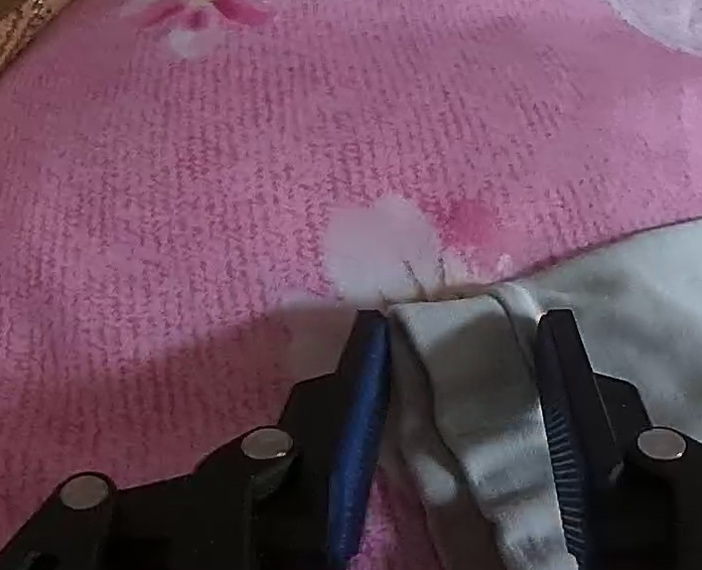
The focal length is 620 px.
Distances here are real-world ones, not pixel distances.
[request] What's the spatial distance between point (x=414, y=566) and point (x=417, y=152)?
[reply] about 91mm
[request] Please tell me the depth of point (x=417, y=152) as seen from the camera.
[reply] about 142mm
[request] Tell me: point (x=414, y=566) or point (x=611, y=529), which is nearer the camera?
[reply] point (x=611, y=529)
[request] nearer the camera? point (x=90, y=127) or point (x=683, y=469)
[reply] point (x=683, y=469)
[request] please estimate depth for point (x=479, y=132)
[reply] about 147mm
